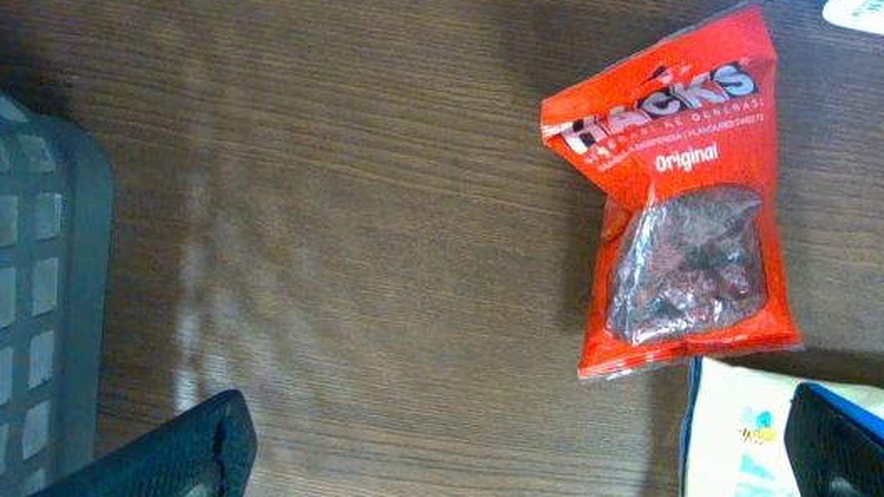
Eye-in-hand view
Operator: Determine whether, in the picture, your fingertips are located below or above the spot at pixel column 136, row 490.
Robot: above
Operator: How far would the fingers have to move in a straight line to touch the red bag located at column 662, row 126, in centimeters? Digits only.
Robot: 15.8
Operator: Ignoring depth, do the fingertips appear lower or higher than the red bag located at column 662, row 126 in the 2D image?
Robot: lower
